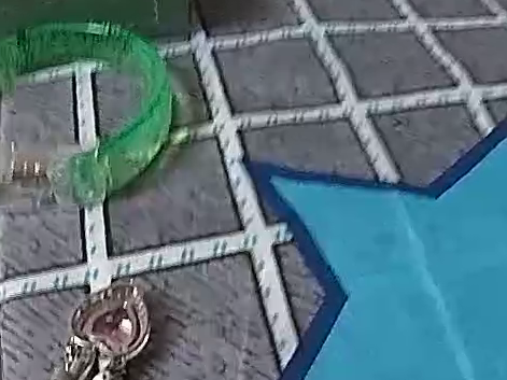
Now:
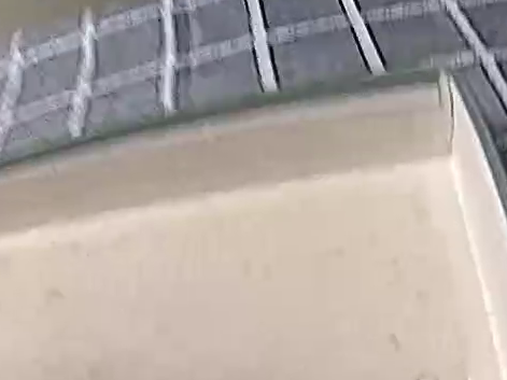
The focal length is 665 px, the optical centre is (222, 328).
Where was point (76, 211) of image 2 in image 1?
out of view
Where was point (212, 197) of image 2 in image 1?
out of view
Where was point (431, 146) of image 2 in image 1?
out of view
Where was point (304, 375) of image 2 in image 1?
out of view
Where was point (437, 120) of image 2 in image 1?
out of view
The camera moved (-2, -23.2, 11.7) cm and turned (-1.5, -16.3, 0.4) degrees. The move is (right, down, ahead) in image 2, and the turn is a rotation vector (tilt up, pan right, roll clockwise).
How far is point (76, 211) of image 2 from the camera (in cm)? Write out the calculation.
Match in image 1: out of view, so can't triangulate
Estimated depth ≈ 21.2 cm
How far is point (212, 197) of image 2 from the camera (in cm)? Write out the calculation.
Match in image 1: out of view, so can't triangulate
Estimated depth ≈ 20.4 cm
